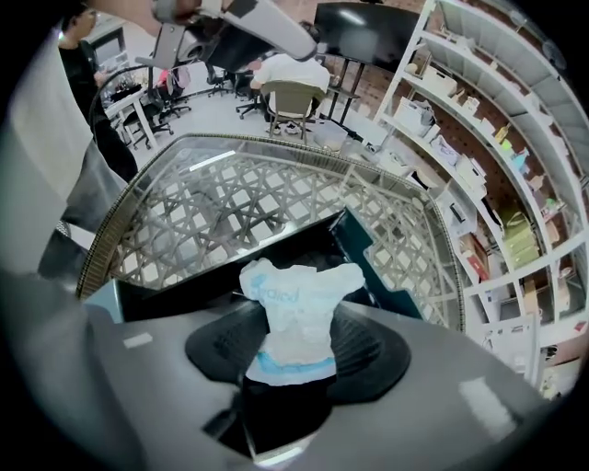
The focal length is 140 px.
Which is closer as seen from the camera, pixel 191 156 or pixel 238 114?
pixel 191 156

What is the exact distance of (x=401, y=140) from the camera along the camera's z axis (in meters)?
1.235

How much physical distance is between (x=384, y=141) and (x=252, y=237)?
2026 mm

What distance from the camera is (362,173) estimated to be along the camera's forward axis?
0.256 m

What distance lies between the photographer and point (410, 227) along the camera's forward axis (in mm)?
214

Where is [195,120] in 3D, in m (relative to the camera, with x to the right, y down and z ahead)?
(-1.582, -1.731, 1.516)

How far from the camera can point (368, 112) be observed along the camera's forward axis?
1.387 m

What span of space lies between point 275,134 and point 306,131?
18.29 inches

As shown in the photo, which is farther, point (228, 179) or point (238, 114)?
point (238, 114)

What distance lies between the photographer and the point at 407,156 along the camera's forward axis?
116.3 cm

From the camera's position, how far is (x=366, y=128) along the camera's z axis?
1.536m

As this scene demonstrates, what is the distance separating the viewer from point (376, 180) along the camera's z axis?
0.260 meters

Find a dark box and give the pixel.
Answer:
[230,266]

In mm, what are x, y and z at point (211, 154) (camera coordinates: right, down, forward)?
(-168, -153, 225)

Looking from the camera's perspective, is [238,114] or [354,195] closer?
[354,195]

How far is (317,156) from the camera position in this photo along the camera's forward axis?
24.2 centimetres

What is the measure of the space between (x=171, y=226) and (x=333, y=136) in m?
1.662

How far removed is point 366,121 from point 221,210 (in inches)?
88.12
